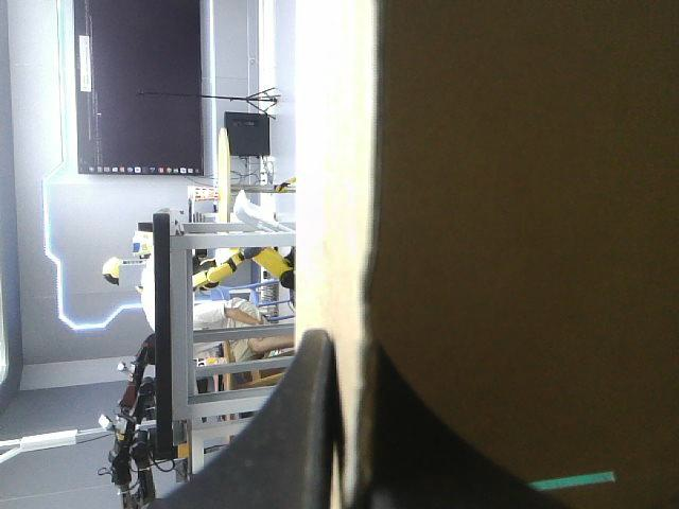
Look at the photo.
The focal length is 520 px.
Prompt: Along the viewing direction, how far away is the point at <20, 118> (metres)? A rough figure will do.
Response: I'd say 4.79 metres.

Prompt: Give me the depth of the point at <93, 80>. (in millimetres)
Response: The point at <93, 80> sits about 4851 millimetres away.

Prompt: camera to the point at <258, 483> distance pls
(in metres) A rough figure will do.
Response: 0.06 metres or so.

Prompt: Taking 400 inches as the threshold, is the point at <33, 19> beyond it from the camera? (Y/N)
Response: N.

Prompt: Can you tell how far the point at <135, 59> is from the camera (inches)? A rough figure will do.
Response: Around 196 inches.

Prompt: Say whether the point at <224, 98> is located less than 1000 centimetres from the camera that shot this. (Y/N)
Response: Y.

